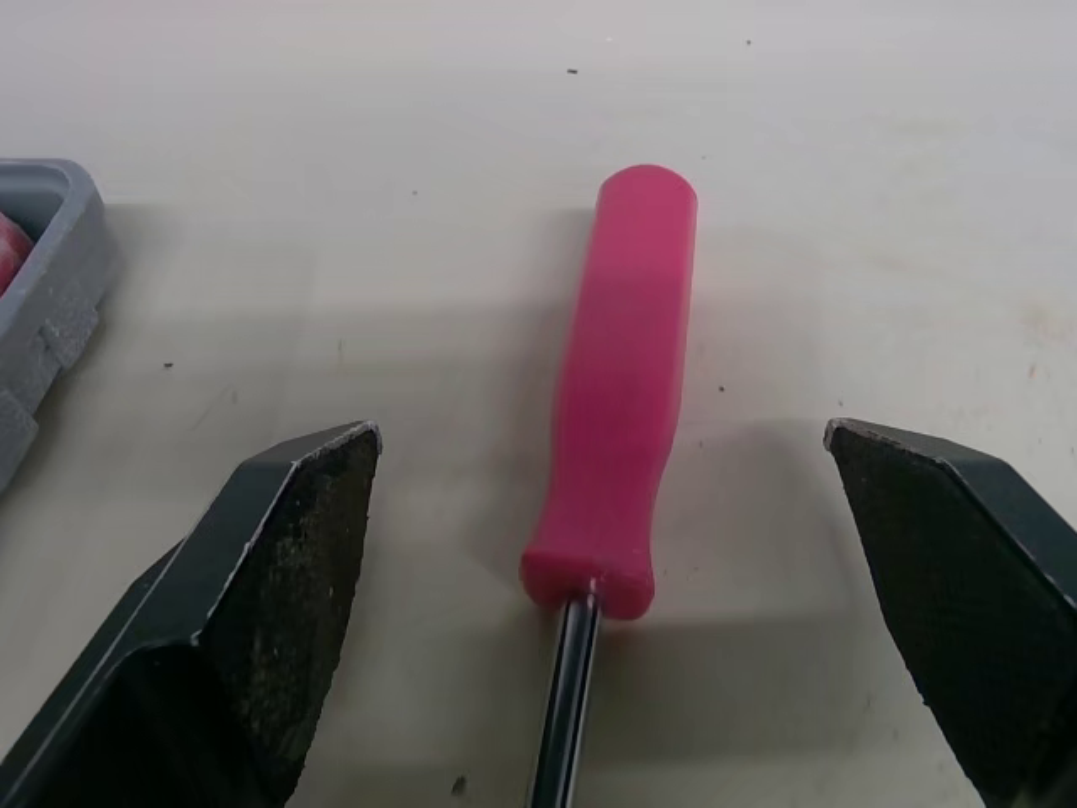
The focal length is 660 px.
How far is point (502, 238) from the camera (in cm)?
14.3
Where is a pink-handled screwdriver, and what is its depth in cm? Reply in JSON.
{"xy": [584, 564], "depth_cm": 8.5}
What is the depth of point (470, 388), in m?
0.121
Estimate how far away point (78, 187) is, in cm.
12.4
